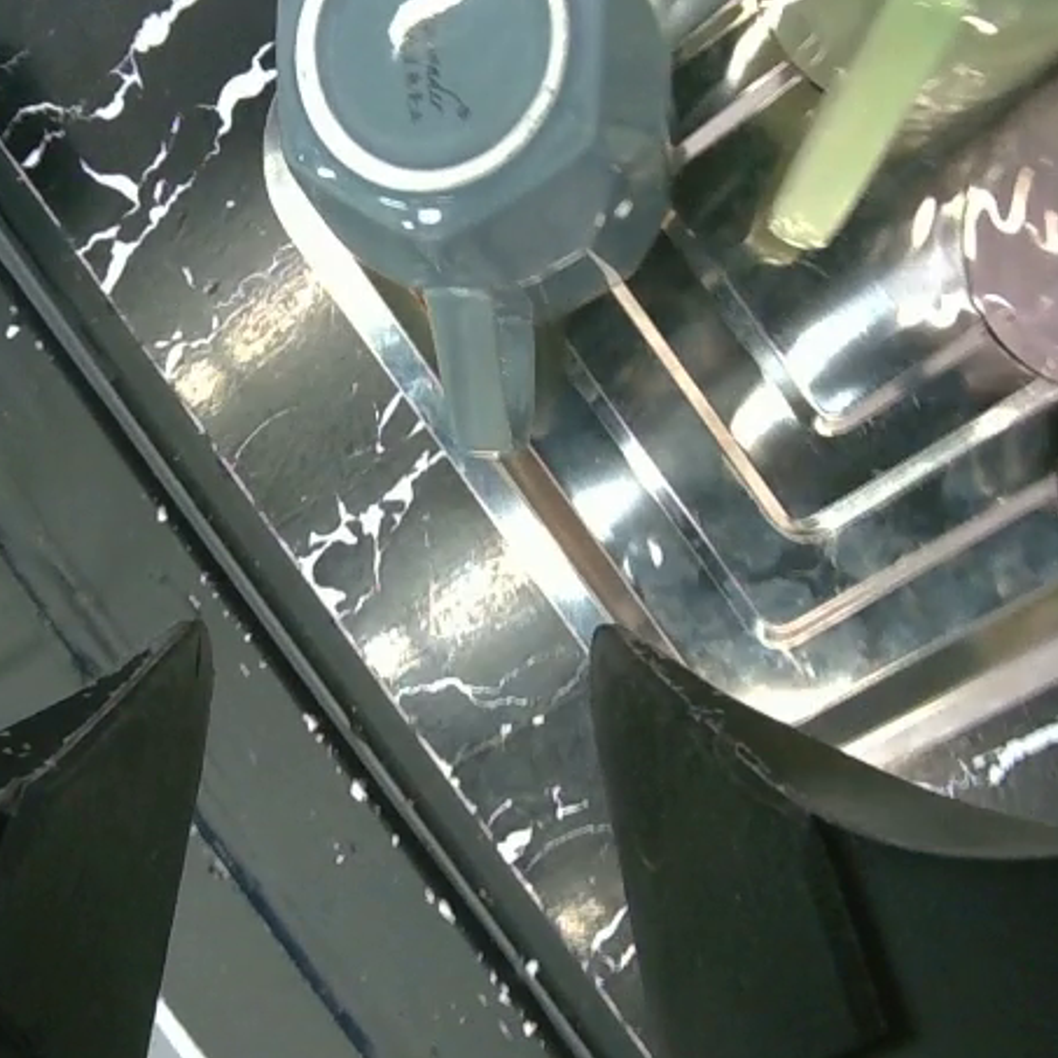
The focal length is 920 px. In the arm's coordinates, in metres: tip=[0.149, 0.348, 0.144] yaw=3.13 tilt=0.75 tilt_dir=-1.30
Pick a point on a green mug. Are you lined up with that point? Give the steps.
Green mug: pixel (909, 36)
Spot straight below the gripper: (510, 522)
Gap right in the picture ≈ 0.084 m
Gap up in the picture ≈ 0.104 m
Picture right, in the arm's axes = (cos(yaw), sin(yaw)) = (cos(3.13), sin(3.13)) = (-1.000, 0.012)
Picture up, in the arm's axes = (-sin(yaw), cos(yaw)) = (-0.012, -1.000)
Move = gap right * picture right + gap up * picture up = 0.084 * (-1.000, 0.012) + 0.104 * (-0.012, -1.000) = (-0.085, -0.103) m
Target = tip + move = (0.149, 0.348) + (-0.085, -0.103) = (0.064, 0.245) m
Length of the move = sqrt((-0.085)^2 + (-0.103)^2) = 0.134 m
Lined up (within 0.02 m)? 0.134 >= 0.02, so no
